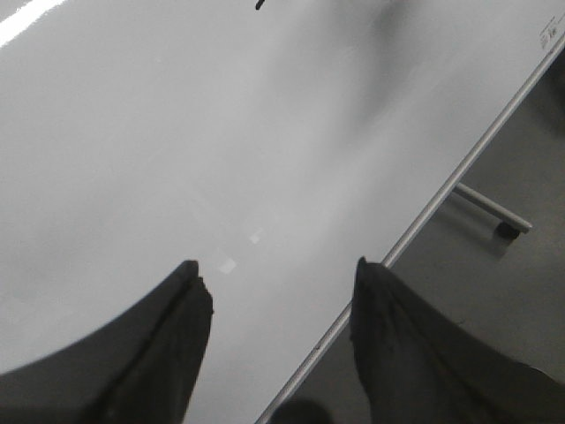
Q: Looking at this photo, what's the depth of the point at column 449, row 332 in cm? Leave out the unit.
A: 8.2
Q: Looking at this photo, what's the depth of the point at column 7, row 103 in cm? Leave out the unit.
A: 26.0
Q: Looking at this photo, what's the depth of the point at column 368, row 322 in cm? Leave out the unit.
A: 10.6
